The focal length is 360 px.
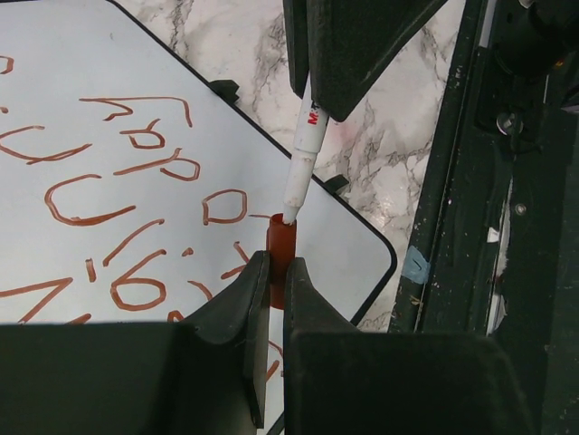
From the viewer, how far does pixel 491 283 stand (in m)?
0.35

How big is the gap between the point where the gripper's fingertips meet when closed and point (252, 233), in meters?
0.12

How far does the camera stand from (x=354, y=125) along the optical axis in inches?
15.17

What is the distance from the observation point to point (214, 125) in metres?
0.32

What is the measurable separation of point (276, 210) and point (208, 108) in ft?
0.41

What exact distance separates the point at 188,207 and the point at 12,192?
108mm

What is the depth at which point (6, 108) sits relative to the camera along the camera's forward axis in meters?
0.25

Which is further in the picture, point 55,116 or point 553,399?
point 553,399

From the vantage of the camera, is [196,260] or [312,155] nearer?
[312,155]

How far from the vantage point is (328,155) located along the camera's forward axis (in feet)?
1.23

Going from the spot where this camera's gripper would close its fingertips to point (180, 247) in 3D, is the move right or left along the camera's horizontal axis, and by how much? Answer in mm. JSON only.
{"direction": "left", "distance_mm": 69}

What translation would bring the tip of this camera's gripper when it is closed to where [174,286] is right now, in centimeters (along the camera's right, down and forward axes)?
(-6.8, 2.2, 7.3)

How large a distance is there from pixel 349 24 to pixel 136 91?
0.27 m

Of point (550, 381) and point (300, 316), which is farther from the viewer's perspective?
point (550, 381)

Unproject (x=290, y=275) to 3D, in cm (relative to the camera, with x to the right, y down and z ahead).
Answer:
(0.0, 1.8, 12.0)

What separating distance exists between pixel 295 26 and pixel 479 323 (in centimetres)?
33.3

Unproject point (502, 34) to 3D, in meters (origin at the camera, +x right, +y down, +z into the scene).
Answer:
(0.254, -0.225, 0.423)

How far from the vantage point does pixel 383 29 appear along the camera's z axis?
0.332 feet

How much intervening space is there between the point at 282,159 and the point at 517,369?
0.964 ft

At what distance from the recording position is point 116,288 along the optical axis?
21.0 centimetres

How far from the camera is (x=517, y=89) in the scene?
401 mm

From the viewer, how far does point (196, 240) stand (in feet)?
0.81

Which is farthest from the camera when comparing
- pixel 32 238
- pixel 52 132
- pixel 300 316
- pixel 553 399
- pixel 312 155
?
pixel 553 399

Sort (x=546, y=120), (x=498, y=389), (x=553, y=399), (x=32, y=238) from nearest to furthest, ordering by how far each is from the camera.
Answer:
(x=498, y=389), (x=32, y=238), (x=553, y=399), (x=546, y=120)

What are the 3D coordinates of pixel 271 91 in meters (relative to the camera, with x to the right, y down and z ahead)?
(-0.022, -0.144, 0.389)

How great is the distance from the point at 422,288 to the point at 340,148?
0.551 feet

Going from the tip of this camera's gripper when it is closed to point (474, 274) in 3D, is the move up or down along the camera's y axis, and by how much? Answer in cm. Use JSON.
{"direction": "down", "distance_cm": 3.4}
